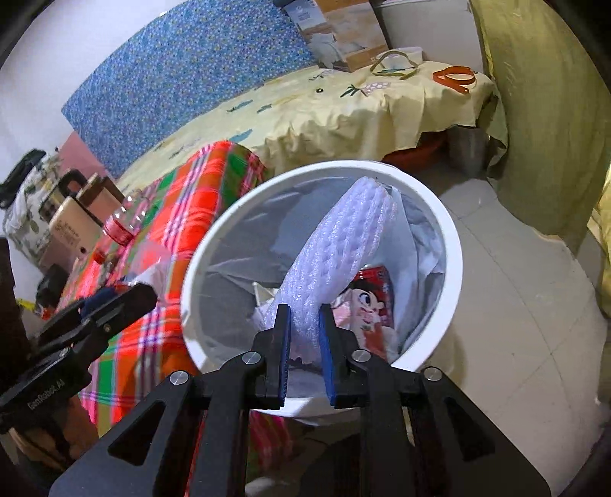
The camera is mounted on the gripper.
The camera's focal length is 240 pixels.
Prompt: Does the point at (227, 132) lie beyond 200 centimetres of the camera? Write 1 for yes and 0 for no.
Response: 0

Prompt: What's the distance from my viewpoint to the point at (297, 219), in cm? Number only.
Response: 28.1

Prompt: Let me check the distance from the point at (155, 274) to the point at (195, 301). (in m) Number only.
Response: 0.073

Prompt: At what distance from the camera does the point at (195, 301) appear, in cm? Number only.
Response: 19.9

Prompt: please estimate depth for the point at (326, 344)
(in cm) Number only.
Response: 8.7

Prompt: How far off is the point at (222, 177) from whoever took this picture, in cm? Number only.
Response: 37.9

